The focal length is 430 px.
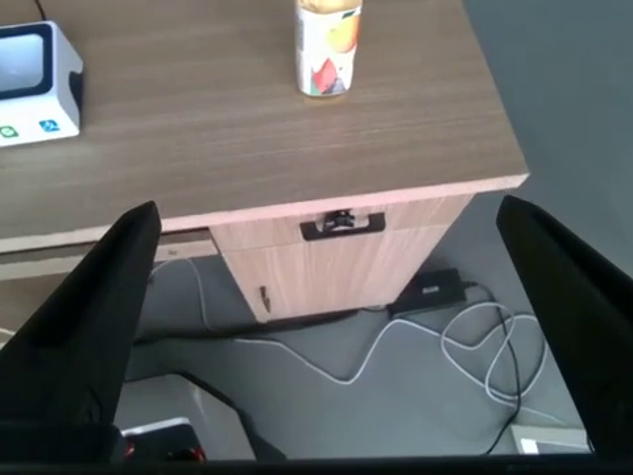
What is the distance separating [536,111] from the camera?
1444 mm

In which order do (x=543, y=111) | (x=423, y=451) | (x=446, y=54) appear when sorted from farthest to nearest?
(x=543, y=111) > (x=423, y=451) > (x=446, y=54)

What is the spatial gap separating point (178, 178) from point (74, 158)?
0.401 ft

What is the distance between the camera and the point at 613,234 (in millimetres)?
1276

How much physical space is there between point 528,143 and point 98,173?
1321 millimetres

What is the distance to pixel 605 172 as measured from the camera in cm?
135.9

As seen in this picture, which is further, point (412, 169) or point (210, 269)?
point (210, 269)

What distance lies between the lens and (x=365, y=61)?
52.7 cm

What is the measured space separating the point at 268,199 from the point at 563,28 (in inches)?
65.61

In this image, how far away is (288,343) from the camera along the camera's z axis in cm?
111.4

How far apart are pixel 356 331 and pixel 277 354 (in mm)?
214

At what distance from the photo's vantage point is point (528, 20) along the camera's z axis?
1.62 meters

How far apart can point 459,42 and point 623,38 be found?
4.812ft

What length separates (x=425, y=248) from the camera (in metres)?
0.71

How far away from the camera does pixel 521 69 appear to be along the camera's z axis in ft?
4.99

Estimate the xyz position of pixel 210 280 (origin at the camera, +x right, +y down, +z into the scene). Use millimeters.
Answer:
(-285, 115, 1136)

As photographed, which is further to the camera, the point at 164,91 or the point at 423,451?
the point at 423,451

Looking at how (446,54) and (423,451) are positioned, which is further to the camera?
(423,451)

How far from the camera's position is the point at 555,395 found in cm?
109.1

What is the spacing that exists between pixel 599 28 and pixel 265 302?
5.353 ft

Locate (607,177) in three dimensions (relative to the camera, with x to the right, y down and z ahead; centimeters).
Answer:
(88.1, -18.3, 135.1)

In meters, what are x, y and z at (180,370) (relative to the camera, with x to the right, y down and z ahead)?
(-0.339, 0.329, 1.047)

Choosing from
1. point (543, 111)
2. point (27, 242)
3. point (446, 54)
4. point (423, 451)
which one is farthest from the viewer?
point (543, 111)
